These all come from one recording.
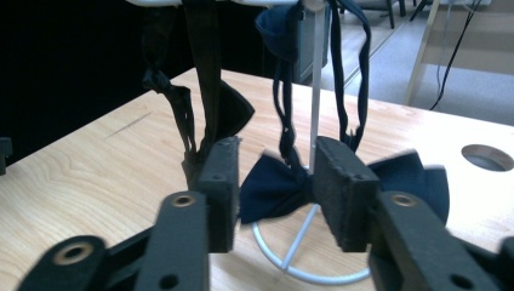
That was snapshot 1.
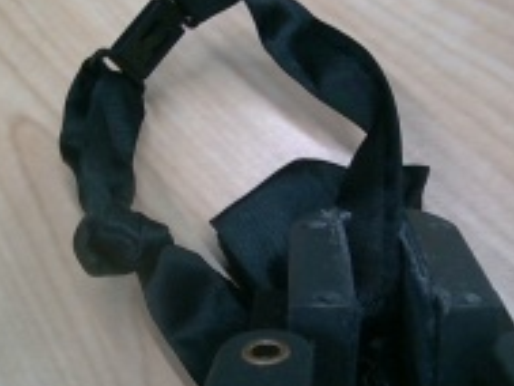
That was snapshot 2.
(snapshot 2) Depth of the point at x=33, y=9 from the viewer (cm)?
17.3 centimetres
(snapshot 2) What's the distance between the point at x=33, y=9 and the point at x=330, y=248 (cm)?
12.6 centimetres
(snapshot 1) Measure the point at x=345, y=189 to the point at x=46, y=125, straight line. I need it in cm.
108.8 centimetres
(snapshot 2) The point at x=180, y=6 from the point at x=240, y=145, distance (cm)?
3.2 centimetres
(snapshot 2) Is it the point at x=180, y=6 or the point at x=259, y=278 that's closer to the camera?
the point at x=259, y=278
